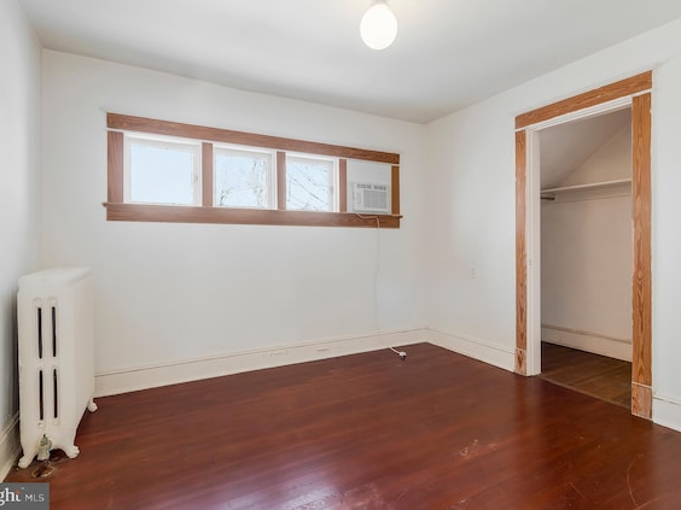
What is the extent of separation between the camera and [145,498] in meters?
1.66

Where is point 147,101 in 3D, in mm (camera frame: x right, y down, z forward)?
(-1541, -1232, 2969)

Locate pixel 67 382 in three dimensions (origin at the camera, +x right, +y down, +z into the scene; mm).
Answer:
(-1440, 676, 1967)

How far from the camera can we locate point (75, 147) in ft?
9.07

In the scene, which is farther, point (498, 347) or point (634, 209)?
point (498, 347)

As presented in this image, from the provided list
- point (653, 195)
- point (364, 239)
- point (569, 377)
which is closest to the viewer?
point (653, 195)

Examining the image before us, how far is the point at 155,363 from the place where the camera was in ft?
9.79

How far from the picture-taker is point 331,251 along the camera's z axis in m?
3.74

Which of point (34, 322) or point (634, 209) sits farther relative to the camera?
point (634, 209)

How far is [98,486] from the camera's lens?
69.0 inches

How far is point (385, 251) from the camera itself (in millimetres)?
4047

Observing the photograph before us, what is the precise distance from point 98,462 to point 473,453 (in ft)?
6.56

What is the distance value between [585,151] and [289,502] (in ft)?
13.6

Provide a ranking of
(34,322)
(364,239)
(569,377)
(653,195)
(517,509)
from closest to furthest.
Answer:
(517,509)
(34,322)
(653,195)
(569,377)
(364,239)

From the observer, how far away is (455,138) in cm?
388

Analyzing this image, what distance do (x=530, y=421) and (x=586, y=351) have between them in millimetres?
2097

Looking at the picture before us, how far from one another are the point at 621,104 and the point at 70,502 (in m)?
3.91

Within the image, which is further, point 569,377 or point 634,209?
point 569,377

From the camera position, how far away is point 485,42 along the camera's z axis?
2.49m

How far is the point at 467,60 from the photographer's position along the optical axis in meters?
2.75

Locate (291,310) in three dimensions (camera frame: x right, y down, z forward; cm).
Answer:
(-47, 54, 354)

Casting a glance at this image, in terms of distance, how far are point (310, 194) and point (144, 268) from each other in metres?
1.65

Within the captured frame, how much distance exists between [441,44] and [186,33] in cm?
172
